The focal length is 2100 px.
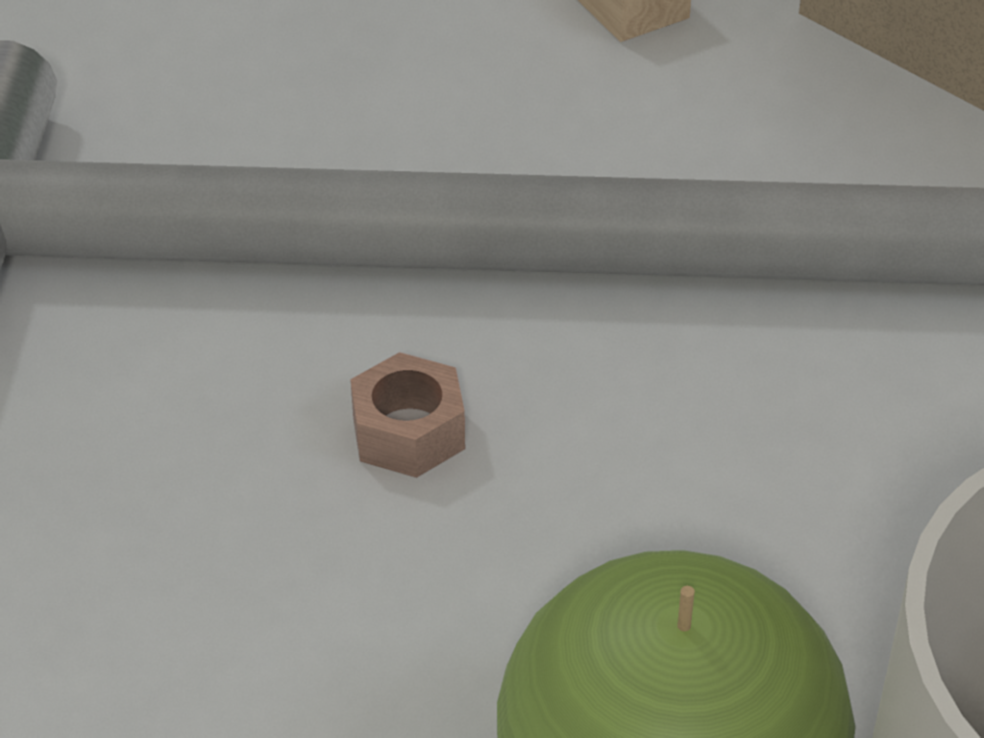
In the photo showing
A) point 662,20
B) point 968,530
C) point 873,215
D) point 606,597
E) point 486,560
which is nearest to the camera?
point 968,530

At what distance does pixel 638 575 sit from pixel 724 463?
10.8 centimetres

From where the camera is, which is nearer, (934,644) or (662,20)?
(934,644)

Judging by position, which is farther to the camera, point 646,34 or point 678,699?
point 646,34

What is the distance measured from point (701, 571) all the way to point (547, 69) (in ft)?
0.81

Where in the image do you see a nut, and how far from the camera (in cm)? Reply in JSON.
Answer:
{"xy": [407, 392], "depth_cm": 51.1}

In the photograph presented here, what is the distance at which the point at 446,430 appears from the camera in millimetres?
496

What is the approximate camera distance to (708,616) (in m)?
0.39

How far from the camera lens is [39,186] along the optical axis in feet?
1.76

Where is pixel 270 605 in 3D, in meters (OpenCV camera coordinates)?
(-0.050, 0.053, 0.472)

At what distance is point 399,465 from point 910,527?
0.396 feet

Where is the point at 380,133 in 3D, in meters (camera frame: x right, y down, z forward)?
(-0.032, -0.067, 0.592)

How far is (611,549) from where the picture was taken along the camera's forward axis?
48.4cm

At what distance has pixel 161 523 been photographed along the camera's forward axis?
490 millimetres

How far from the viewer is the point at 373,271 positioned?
1.808 ft

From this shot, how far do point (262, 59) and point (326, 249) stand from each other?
0.10 m

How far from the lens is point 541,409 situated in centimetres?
51.5

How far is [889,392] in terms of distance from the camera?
0.52 m
